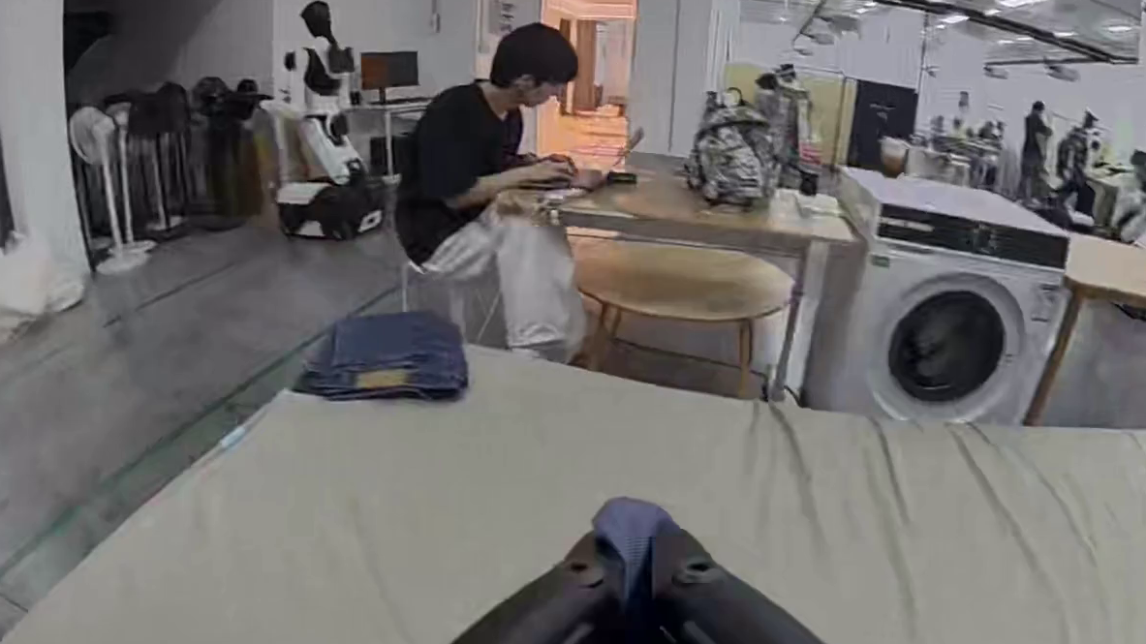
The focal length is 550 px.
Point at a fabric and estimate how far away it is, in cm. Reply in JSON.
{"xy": [543, 312], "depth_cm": 151.1}
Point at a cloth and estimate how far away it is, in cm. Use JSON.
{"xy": [460, 141], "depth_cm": 149.0}
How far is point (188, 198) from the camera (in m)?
3.561
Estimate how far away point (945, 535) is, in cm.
60.2
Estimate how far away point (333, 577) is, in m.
0.481
